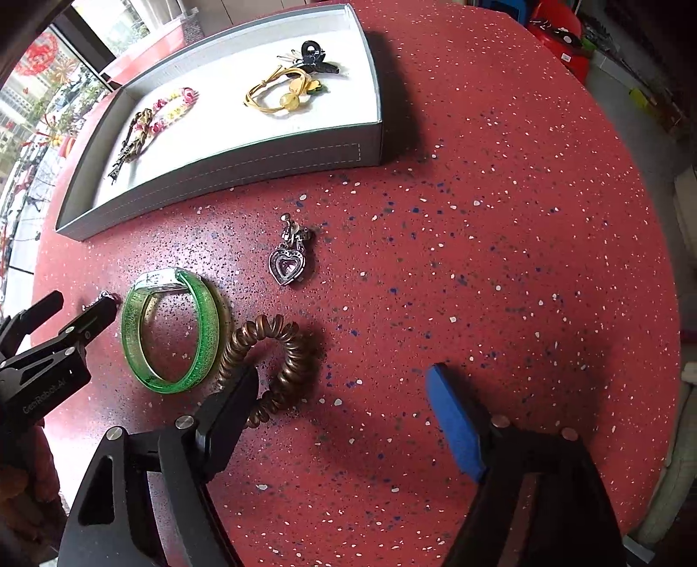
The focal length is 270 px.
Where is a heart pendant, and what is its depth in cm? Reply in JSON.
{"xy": [286, 264], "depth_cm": 13.2}
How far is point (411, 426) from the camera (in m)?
0.12
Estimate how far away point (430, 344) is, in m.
0.12
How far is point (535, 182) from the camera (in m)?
0.13
